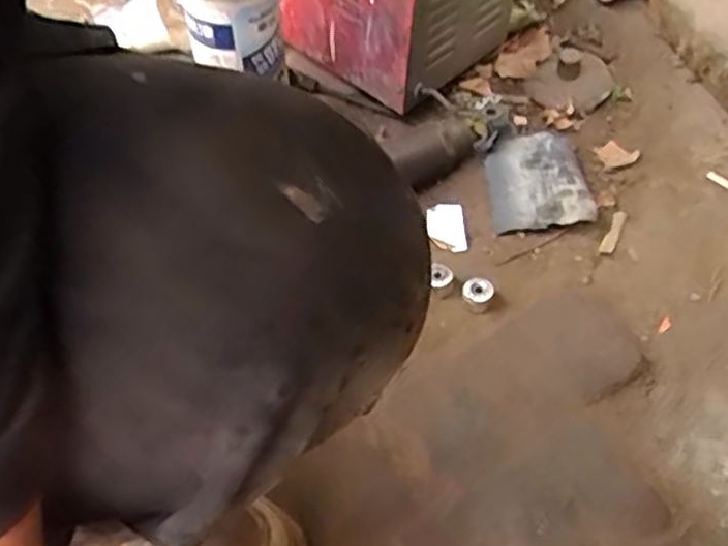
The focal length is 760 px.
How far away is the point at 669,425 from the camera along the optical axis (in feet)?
2.198

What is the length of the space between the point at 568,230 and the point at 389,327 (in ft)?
1.874

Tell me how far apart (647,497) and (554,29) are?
0.684 m

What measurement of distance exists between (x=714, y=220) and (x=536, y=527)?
0.421 metres

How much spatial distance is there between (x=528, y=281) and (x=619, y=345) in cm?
11.9

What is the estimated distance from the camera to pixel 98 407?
25.6 cm

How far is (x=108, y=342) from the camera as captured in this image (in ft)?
0.819

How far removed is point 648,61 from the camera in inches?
38.67

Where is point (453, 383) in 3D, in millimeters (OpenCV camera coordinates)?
(83, 102, 696)

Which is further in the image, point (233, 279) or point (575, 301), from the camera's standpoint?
point (575, 301)

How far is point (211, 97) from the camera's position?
26.9cm

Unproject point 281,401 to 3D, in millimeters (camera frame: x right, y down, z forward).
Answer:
(-28, 44, 261)

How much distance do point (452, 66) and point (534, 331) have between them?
410 millimetres

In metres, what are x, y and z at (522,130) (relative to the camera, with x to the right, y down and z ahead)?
(0.195, -0.175, 0.918)

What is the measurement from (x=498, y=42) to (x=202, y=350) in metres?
0.846

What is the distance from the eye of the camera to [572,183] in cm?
82.7

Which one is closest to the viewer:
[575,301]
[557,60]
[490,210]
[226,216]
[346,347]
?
[226,216]

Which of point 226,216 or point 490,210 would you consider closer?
point 226,216

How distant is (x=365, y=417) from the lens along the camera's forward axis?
682mm

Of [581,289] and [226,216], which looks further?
[581,289]

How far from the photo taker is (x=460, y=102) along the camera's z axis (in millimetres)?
956

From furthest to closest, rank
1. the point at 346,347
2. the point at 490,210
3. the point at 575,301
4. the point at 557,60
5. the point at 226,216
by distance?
the point at 557,60 > the point at 490,210 > the point at 575,301 > the point at 346,347 > the point at 226,216

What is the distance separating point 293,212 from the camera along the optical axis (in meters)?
0.249
